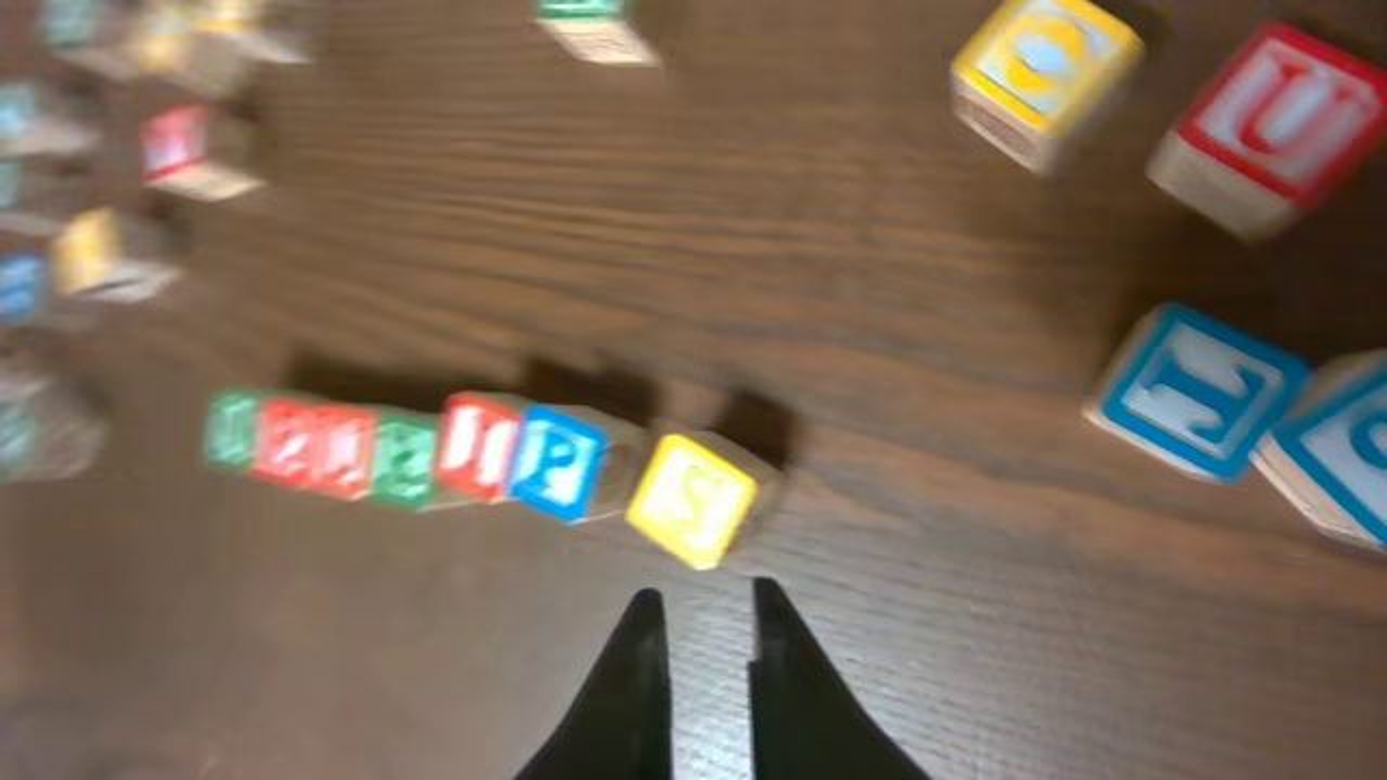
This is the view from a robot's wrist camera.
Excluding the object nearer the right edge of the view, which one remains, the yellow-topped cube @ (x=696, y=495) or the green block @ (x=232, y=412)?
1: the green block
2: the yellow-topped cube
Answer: 1
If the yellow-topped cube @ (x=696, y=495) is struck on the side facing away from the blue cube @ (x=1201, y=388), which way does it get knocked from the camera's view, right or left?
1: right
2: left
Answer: 1
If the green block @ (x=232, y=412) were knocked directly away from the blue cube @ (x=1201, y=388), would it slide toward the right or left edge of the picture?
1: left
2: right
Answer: 1
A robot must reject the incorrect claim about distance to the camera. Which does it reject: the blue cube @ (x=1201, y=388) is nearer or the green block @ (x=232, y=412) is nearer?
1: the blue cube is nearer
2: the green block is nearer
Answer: 2
